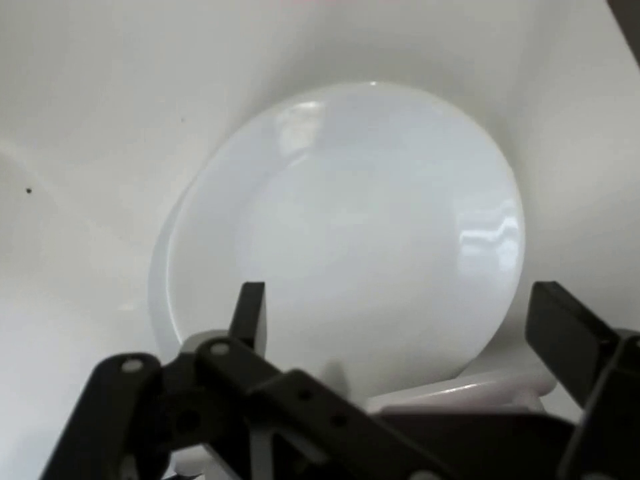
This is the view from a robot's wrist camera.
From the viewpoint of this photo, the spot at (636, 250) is 27.9 centimetres away.
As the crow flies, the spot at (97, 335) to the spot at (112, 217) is 5.8 centimetres.
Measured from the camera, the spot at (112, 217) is 21.1 centimetres away.
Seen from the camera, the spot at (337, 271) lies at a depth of 23.8 centimetres.
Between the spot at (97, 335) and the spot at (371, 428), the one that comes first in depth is the spot at (371, 428).
